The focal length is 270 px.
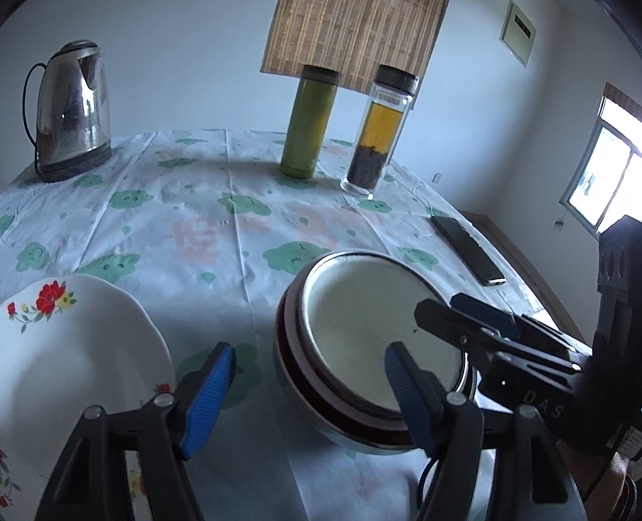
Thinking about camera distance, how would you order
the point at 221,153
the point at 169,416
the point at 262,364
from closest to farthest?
the point at 169,416, the point at 262,364, the point at 221,153

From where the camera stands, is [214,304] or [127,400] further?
[214,304]

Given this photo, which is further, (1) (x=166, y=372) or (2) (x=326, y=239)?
(2) (x=326, y=239)

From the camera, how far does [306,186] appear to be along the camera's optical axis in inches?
15.85

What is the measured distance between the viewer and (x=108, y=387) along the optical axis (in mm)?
114

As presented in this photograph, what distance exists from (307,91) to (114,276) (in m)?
0.346

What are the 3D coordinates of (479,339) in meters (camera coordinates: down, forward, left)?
(0.039, 0.114, -0.081)

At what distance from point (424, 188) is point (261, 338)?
21.07 inches

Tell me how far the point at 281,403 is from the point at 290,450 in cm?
3.2

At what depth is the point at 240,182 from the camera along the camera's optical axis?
358 millimetres

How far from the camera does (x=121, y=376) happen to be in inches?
4.79

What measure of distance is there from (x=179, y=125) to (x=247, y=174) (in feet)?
4.694

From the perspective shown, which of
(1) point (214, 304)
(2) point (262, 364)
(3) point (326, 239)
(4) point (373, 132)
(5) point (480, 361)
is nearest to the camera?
(5) point (480, 361)

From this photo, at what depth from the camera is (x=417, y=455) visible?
141 mm

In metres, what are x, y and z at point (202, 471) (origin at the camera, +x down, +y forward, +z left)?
(0.118, 0.103, 0.066)

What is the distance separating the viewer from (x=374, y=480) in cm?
12.3

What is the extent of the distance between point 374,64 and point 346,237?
182.9 cm

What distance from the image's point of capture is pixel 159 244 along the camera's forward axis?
227mm

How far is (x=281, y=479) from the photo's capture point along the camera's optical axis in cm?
11.3

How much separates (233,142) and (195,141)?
0.079 metres

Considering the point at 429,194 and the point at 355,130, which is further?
the point at 355,130

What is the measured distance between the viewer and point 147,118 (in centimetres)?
121.5

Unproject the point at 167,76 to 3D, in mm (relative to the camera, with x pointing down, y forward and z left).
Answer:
(-1120, 1096, 879)
